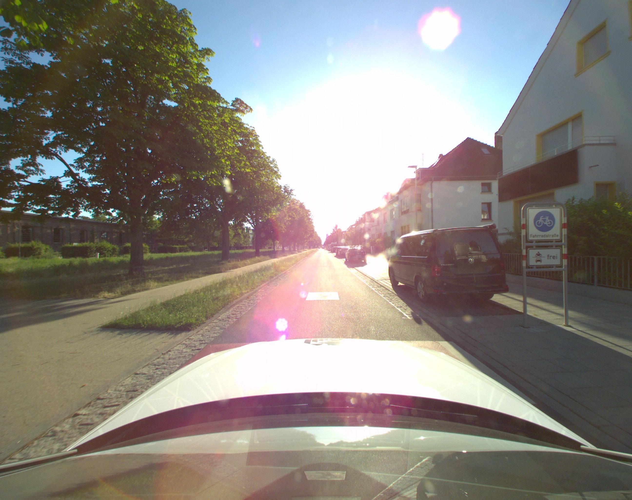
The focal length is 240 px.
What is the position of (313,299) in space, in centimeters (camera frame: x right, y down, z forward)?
(-21, 150, 709)

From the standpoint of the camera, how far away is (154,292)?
8.00 metres

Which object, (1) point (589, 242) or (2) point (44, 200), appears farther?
(2) point (44, 200)

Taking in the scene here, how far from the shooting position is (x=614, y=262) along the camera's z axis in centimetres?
572

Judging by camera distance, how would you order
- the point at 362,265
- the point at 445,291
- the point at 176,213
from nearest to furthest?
the point at 445,291 < the point at 176,213 < the point at 362,265

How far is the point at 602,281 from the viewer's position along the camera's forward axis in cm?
597

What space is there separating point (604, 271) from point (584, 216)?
145 centimetres

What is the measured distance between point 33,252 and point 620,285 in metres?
52.7

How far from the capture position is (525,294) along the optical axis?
6.76m

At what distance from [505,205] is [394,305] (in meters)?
9.44

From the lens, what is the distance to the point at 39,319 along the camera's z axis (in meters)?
5.10

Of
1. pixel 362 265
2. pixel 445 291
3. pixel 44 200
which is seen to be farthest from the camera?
pixel 362 265

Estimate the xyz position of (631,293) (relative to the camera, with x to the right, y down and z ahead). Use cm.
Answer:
(693, 98, 527)

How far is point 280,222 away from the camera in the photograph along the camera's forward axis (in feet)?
95.2

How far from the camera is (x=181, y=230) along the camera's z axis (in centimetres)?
1673

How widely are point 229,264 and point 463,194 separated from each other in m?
21.3

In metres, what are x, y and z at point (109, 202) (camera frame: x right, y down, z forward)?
(-9.30, -2.01, 10.41)

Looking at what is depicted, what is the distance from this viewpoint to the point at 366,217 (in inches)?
2297

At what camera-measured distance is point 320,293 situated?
7.89 m

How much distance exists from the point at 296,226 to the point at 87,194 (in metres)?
37.9

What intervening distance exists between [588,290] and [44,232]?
62.3 metres

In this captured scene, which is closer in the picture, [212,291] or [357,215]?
[212,291]

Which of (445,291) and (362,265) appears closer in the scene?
(445,291)
